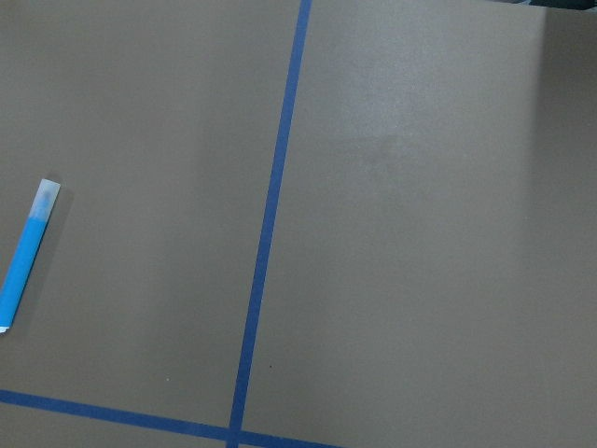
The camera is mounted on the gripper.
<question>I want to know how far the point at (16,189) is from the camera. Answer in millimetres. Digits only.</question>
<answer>384</answer>
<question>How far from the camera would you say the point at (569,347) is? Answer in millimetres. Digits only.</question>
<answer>343</answer>
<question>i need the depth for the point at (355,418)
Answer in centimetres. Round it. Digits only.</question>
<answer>34</answer>
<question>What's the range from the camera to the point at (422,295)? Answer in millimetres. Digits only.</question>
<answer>354</answer>
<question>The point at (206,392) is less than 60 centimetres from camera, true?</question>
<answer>yes</answer>
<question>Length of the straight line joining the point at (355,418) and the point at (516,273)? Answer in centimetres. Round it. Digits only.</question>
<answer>18</answer>
